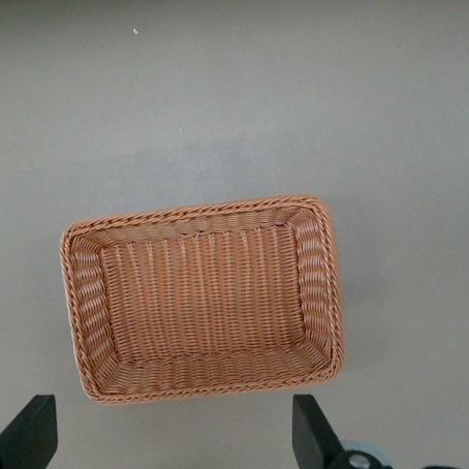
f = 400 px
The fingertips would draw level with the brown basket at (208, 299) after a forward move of 39.9cm.
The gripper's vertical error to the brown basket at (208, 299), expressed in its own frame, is 3.9cm down.
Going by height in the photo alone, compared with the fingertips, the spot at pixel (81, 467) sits lower.
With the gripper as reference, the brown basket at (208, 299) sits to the right.
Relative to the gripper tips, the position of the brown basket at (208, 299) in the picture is higher.
